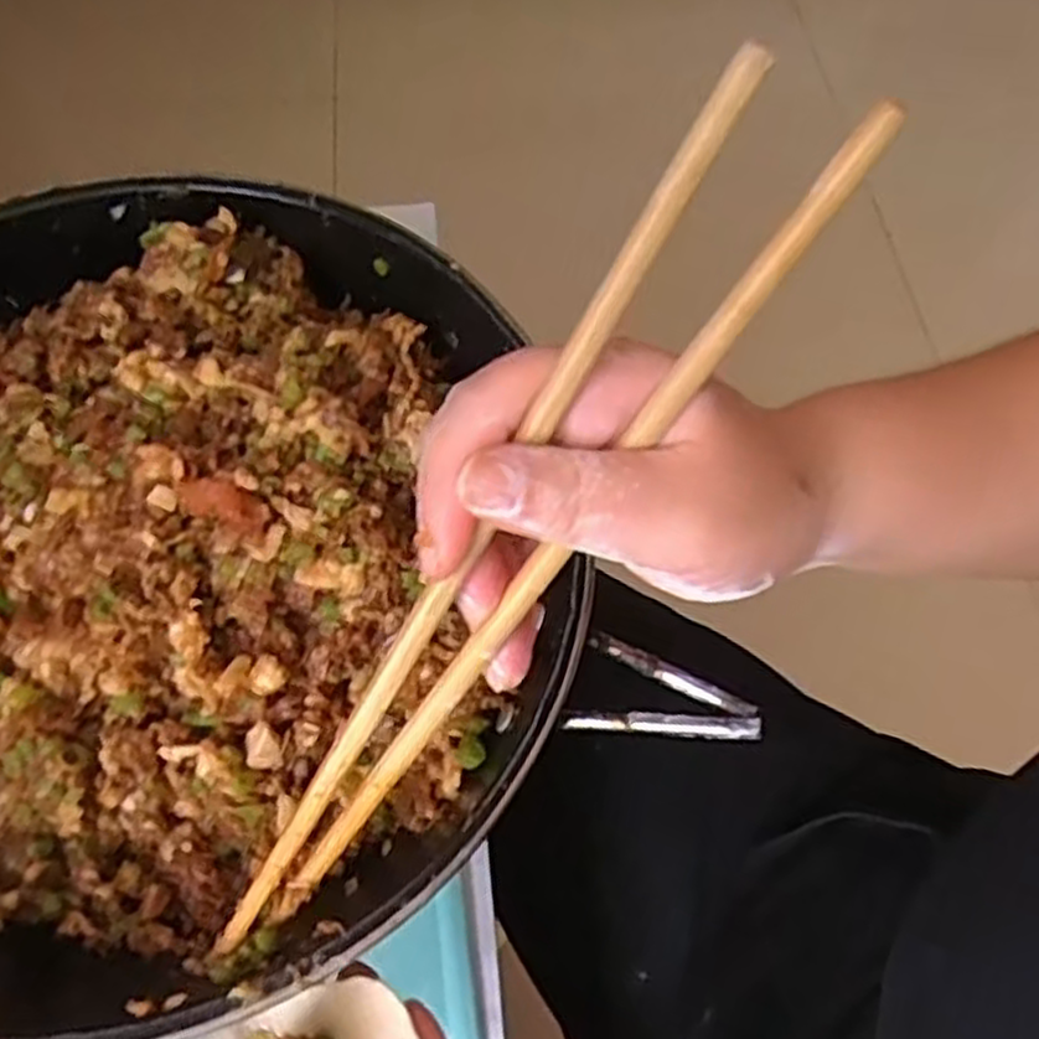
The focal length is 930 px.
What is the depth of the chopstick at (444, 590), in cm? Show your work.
Endpoints: (759, 45), (224, 950)
Real size ≈ 25.3 cm
Apparent size = √((759 − 224)² + (950 − 45)²) = 1051 px
Depth = focal length × real size / apparent size = 930 × 25.3 / 1051 = 22.4 cm
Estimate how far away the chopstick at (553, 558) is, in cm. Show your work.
Endpoints: (896, 103), (292, 891)
Real size ≈ 24.2 cm
Apparent size = √((896 − 292)² + (891 − 103)²) = 993 px
Depth = focal length × real size / apparent size = 930 × 24.2 / 993 = 22.7 cm
